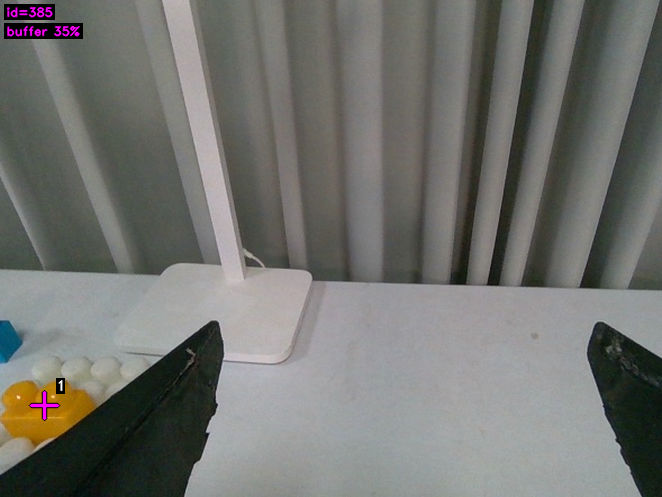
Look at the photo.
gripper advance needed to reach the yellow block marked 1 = 17.9 cm
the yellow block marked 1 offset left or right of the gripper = left by 28.0 cm
